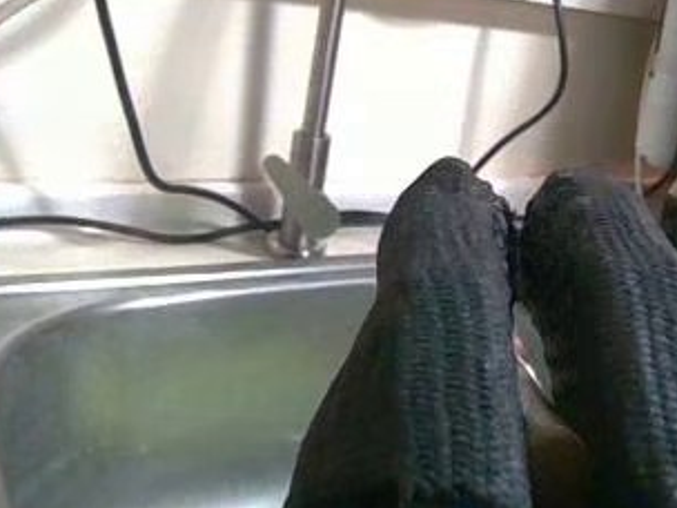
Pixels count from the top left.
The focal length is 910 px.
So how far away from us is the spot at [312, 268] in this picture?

64.4 centimeters.

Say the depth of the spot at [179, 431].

61.2 centimeters.

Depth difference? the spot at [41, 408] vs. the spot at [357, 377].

45.2 centimeters.

